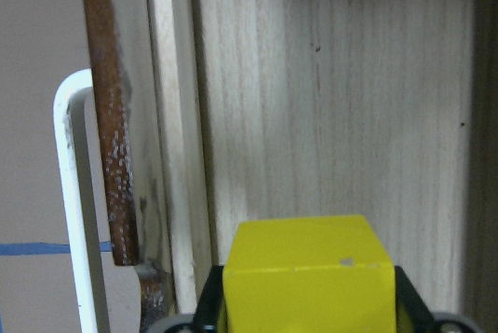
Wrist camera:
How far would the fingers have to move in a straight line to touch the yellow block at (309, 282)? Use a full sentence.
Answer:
The distance from the fingertips to the yellow block at (309, 282) is 36 mm.
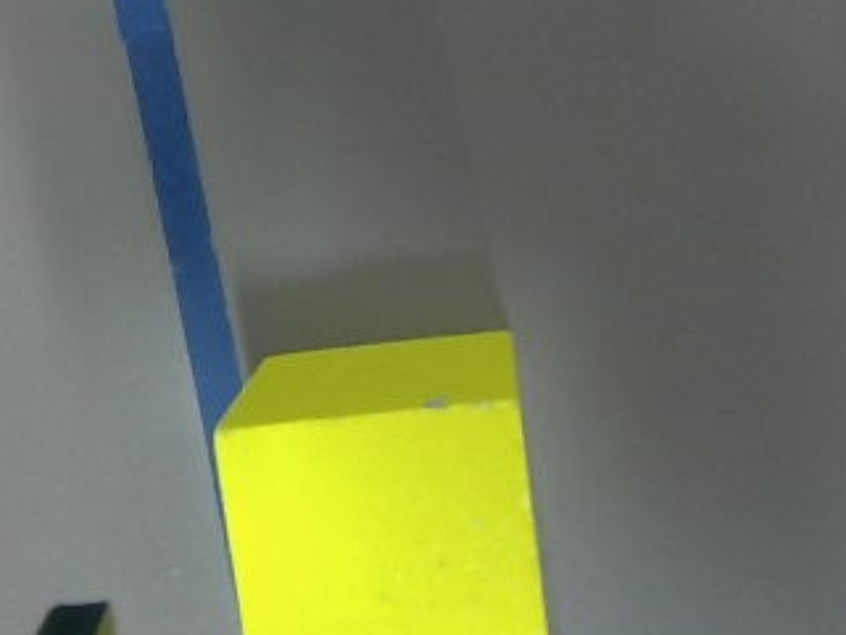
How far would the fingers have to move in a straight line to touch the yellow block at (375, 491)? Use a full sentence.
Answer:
The distance from the fingertips to the yellow block at (375, 491) is 43 mm.
